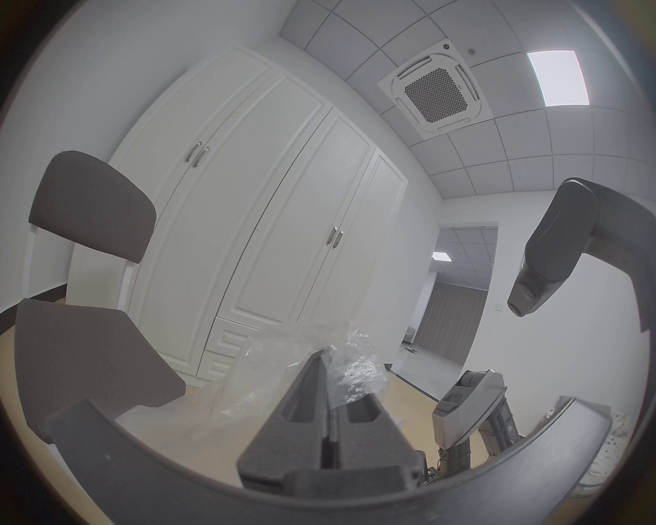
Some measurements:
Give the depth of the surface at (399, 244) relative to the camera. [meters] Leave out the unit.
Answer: 2.09
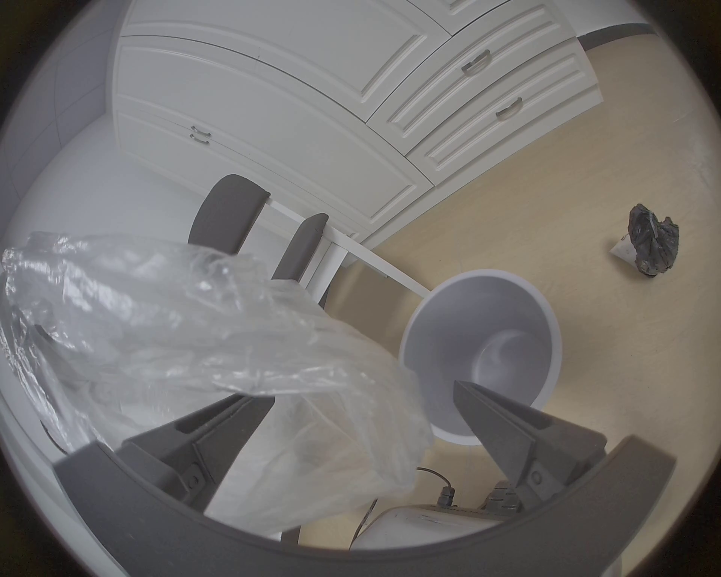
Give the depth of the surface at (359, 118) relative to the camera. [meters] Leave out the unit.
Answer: 0.53
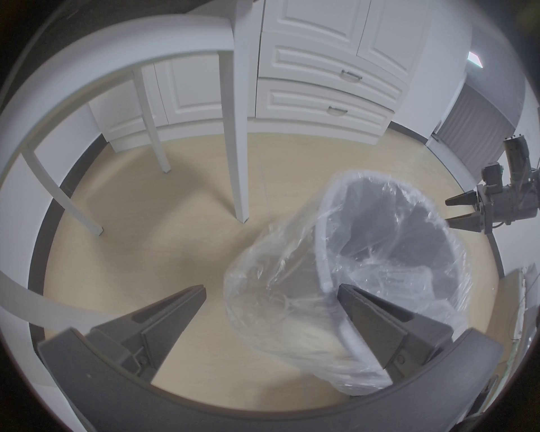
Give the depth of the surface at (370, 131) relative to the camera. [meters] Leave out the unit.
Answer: 0.68
